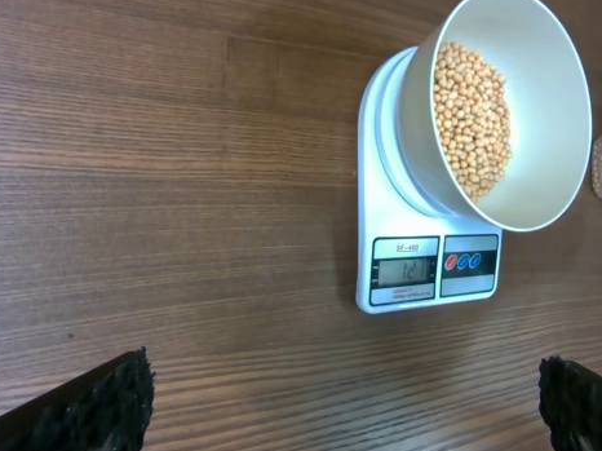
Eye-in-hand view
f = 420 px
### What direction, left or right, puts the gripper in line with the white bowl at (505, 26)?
Looks like right.

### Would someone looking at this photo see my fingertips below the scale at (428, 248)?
Yes.

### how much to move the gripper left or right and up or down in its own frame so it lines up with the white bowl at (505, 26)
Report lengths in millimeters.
Move 114 mm right and 71 mm up.

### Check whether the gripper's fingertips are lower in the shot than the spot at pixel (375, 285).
Yes.

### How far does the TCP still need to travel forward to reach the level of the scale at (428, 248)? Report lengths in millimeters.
It's 237 mm.

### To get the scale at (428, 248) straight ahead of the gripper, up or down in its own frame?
Shift down.

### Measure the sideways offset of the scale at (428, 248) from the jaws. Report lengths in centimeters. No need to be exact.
Roughly 6 cm right.

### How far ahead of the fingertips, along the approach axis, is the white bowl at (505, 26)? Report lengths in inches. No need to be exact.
Around 11 in to go.

